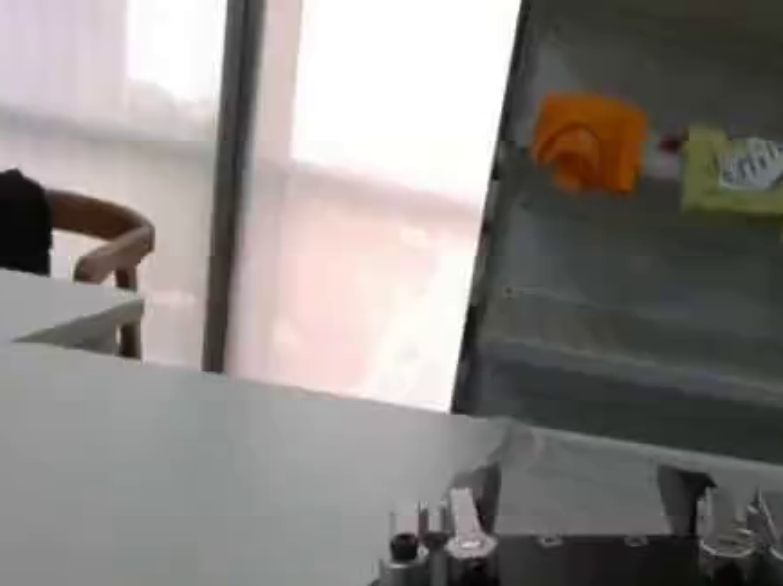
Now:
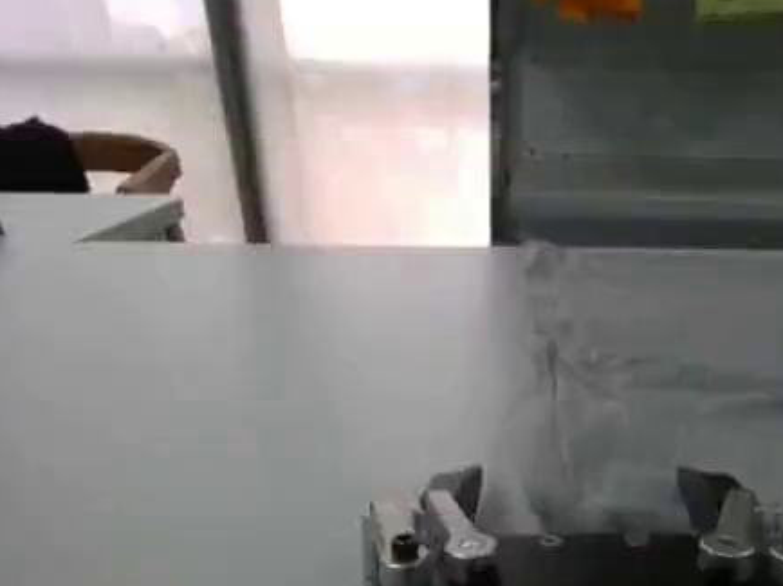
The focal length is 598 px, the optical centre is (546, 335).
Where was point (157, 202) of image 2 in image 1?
[116, 302]
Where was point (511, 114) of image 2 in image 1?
[495, 253]
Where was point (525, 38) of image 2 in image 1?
[521, 188]
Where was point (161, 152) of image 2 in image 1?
[139, 226]
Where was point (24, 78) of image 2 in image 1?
[20, 133]
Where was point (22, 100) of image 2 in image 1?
[13, 157]
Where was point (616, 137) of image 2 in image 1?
[592, 290]
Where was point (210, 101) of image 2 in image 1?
[202, 186]
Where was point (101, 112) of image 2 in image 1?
[89, 177]
